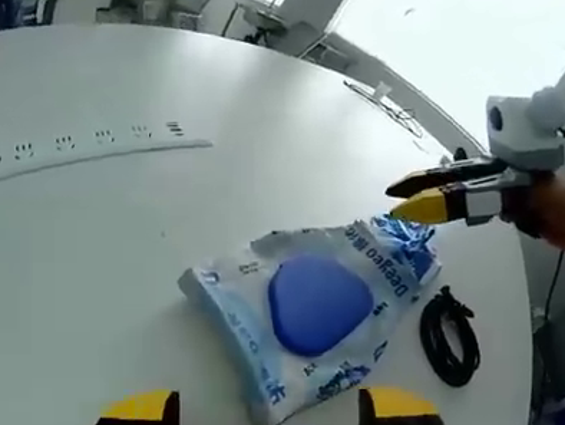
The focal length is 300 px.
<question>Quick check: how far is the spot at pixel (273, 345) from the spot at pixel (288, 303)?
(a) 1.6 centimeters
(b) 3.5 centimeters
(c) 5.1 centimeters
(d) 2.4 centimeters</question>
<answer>b</answer>
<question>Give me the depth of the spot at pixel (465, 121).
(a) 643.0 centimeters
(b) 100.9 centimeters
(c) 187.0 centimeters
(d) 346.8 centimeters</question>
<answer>c</answer>
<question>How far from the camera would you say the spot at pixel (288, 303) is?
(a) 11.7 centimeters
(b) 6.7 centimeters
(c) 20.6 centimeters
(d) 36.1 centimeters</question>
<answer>c</answer>
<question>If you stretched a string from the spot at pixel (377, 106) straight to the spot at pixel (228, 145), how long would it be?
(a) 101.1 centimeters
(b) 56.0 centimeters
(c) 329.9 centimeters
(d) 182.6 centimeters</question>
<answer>a</answer>
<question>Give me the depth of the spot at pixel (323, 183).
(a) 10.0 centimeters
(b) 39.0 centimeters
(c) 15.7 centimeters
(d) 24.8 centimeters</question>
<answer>b</answer>
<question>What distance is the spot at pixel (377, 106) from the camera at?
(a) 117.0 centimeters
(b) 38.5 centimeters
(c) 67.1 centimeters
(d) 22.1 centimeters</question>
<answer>a</answer>
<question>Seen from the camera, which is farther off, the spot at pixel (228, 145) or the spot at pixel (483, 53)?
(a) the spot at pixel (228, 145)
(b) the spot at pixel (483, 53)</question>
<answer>b</answer>
